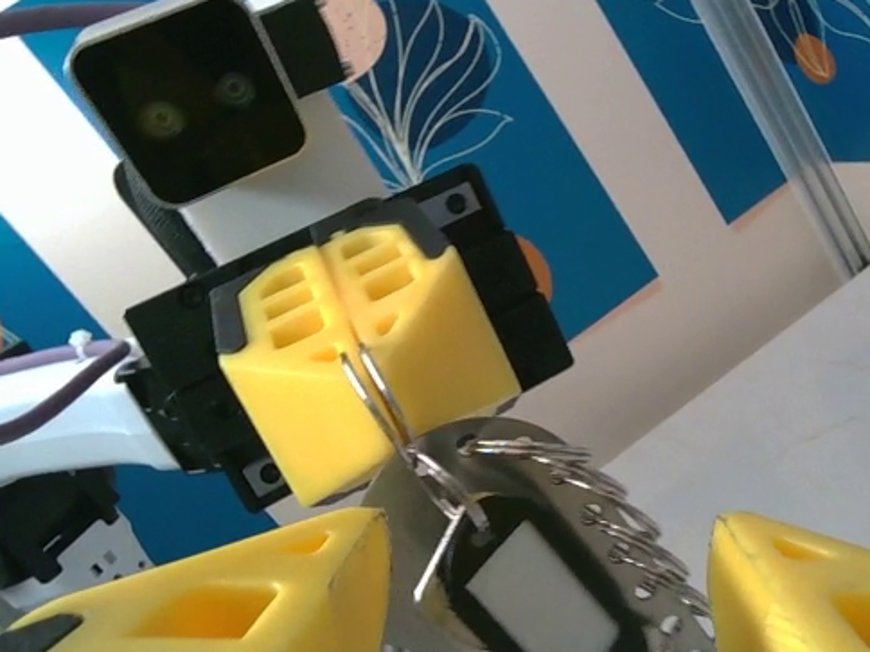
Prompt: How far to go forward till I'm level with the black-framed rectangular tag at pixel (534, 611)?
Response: 0.5 cm.

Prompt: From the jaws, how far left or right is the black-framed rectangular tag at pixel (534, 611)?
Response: Left 0.2 cm.

